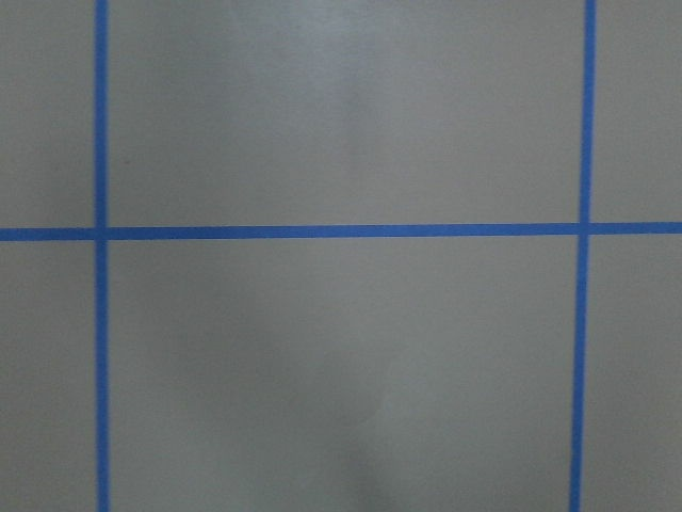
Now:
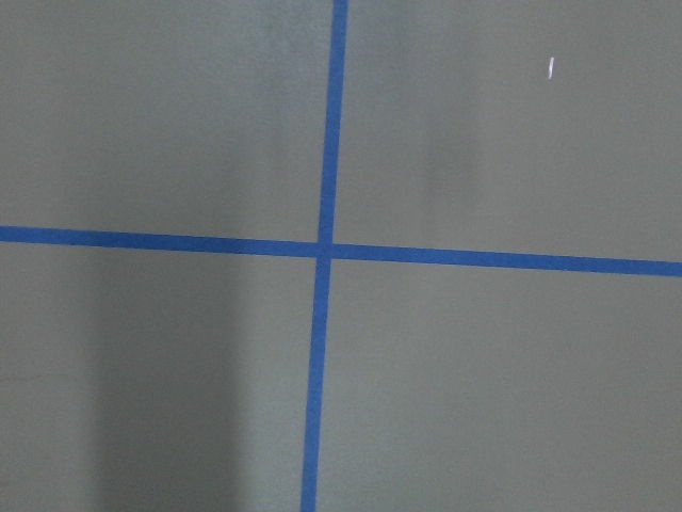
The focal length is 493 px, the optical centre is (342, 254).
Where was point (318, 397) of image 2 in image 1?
[582, 342]
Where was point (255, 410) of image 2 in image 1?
[536, 354]
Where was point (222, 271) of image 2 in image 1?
[508, 249]
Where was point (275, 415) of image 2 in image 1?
[551, 357]
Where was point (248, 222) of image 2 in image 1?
[526, 210]
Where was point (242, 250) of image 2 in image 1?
[522, 232]
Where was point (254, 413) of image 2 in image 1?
[536, 356]
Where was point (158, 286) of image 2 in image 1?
[461, 264]
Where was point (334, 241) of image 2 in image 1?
[591, 221]
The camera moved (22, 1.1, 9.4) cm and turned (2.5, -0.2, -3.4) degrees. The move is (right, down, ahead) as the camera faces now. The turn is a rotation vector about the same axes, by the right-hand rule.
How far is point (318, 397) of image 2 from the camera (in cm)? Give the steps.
Same point in image 1: (582, 342)
Lens distortion: small
Without the rotation = (582, 342) rotated by (-2.5, 0.2, 3.4) degrees = (580, 379)
Shift in x = 580 − 318 = 262 px
Pixels from centre = 580 − 342 = 238 px
Depth = (focal length × move right − pixels from centre × move ahead) ÷ shift = (493 × 22 − 238 × 9.4) ÷ 262 = (10846 − 2237.2) ÷ 262 = 8608.8 ÷ 262 = 32.9 cm
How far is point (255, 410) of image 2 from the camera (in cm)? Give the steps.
Same point in image 1: (536, 354)
Lens distortion: small
Without the rotation = (536, 354) rotated by (-2.5, 0.2, 3.4) degrees = (533, 388)
Shift in x = 533 − 255 = 278 px
Pixels from centre = 533 − 342 = 191 px
Depth = (focal length × move right − pixels from centre × move ahead) ÷ shift = (493 × 22 − 191 × 9.4) ÷ 278 = (10846 − 1795.4) ÷ 278 = 9050.6 ÷ 278 = 32.6 cm
